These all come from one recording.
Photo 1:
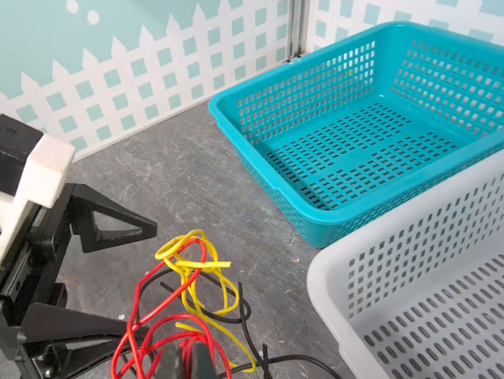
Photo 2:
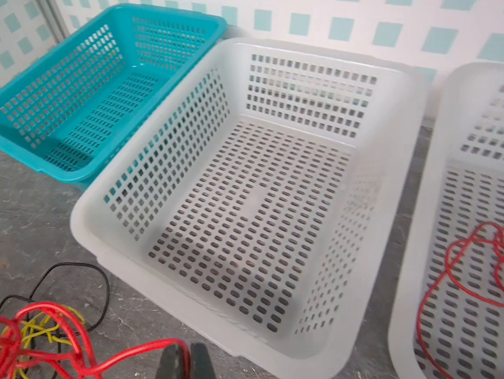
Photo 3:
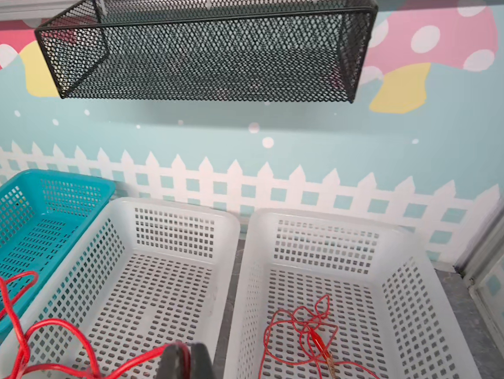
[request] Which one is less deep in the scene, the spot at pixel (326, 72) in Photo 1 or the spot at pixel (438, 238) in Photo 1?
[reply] I'd say the spot at pixel (438, 238) in Photo 1.
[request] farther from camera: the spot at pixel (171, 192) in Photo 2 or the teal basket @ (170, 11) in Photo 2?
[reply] That's the teal basket @ (170, 11) in Photo 2.
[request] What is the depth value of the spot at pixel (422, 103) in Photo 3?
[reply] Around 51.2 centimeters.
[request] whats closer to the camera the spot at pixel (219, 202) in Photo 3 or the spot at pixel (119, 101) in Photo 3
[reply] Going with the spot at pixel (119, 101) in Photo 3.
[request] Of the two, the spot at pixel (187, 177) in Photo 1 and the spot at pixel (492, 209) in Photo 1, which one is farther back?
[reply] The farther one is the spot at pixel (187, 177) in Photo 1.
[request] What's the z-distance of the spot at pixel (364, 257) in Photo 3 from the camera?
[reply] That's 56.7 centimeters.
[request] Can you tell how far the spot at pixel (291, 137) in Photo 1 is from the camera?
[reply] Around 52.7 centimeters.
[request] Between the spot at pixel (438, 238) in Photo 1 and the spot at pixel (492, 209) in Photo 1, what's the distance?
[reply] They're about 7.1 centimeters apart.
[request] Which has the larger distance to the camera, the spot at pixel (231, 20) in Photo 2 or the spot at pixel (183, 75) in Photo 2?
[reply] The spot at pixel (231, 20) in Photo 2 is further away.
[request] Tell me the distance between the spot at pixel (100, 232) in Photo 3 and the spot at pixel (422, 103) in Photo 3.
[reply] Straight line: 55.8 centimeters.
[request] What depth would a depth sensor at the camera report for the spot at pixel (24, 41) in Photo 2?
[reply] About 60.8 centimeters from the camera.
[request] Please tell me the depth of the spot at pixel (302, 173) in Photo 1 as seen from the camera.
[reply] 47.1 centimeters.
